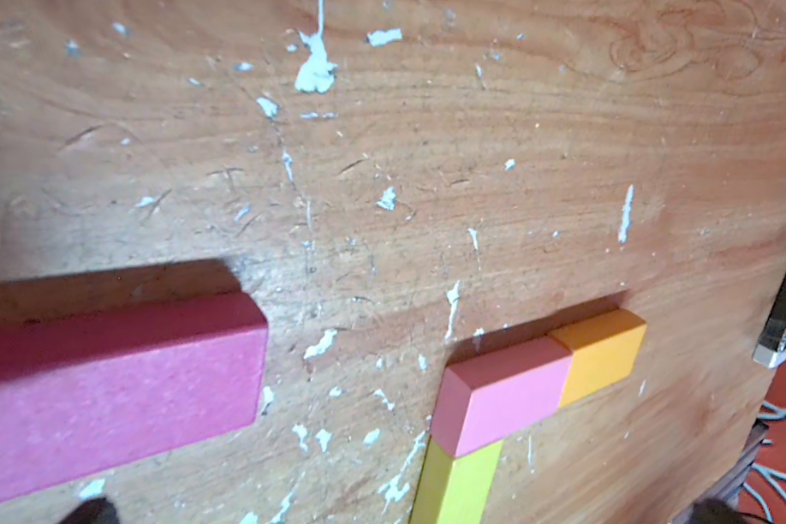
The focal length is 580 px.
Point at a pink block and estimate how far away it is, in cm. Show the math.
Position in the image: (86, 395)
Edge pixels: (93, 315), (117, 466)
Apparent size = sqrt((117 - 93)^2 + (466 - 315)^2) = 153 px
Actual size: about 3.1 cm
Distance = focal length * actual size / apparent size = 580 * 3.1 / 153 = 11.8 cm
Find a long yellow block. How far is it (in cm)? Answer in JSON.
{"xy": [451, 494], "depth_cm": 21.9}
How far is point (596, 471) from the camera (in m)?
0.34
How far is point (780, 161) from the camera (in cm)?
35.0
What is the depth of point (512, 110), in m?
0.18
